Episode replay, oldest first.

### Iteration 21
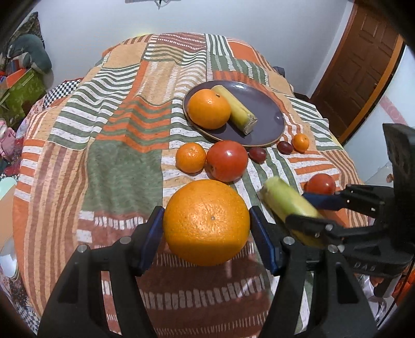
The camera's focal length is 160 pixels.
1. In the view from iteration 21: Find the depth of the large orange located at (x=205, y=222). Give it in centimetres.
9.1

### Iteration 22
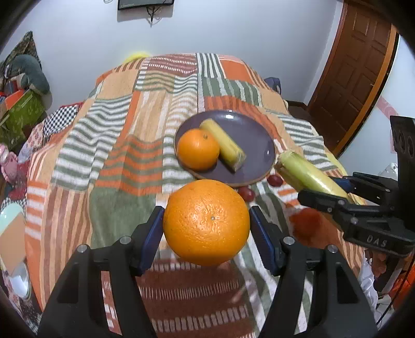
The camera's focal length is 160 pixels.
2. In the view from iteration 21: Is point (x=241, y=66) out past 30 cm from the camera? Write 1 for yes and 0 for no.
1
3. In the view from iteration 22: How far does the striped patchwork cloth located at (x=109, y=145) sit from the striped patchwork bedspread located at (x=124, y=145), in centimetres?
3.9
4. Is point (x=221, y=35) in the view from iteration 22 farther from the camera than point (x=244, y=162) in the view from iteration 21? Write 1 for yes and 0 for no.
1
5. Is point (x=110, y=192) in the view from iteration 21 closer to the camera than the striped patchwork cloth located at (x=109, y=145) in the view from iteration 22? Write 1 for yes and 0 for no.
1
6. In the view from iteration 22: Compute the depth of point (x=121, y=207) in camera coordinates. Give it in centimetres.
19.7
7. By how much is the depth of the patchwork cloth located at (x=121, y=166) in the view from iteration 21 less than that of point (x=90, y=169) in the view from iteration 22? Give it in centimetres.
5.4
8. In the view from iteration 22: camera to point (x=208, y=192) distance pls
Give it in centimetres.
10.5
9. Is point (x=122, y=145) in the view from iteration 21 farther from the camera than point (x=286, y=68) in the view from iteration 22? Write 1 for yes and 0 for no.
0
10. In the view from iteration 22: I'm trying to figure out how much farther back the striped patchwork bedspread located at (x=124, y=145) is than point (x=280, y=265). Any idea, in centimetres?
19.9
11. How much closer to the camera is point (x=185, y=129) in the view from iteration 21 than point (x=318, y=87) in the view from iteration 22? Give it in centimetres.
133.8
